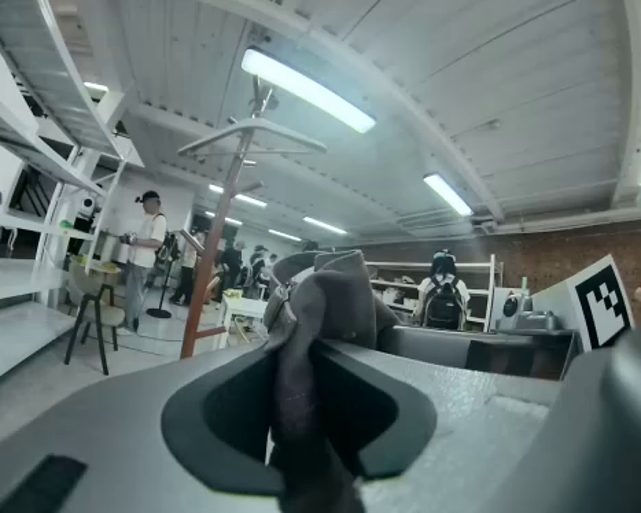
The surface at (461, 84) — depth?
1.32 m
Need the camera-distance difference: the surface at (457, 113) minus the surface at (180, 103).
-0.30 m
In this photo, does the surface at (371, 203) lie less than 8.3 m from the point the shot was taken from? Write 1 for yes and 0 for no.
1
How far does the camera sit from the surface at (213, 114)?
2.18 m
